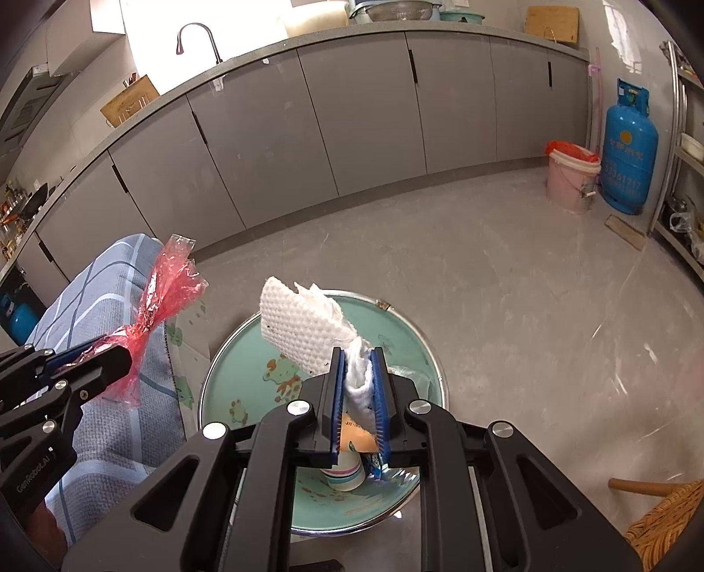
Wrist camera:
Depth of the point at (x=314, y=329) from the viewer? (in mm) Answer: 129
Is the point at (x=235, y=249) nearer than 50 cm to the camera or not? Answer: no
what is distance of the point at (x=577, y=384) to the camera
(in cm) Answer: 46
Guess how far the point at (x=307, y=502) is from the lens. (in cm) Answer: 21
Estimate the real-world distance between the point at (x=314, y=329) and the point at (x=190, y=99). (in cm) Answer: 106
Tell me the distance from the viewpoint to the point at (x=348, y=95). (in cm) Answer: 82
